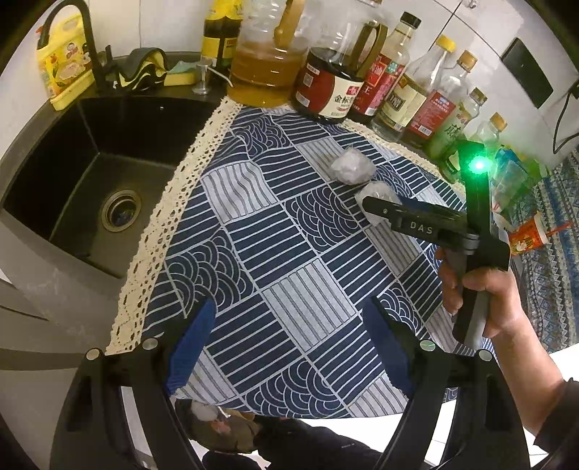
Question: Depth check: which is nearer the camera, the surface at (x=388, y=404) or the surface at (x=235, y=406)?
Answer: The surface at (x=235, y=406).

Question: Distance between the surface at (x=356, y=384) and the surface at (x=303, y=150) please
Give it in inches.
Answer: 11.8 in.

Question: Relative to the camera, is the surface at (x=401, y=81) farther off than the surface at (x=190, y=206)? Write 1 for yes and 0 for no.
Answer: 1

Question: Tell me the distance between the camera and the surface at (x=231, y=214). Give it in inches.
Answer: 9.0 in.

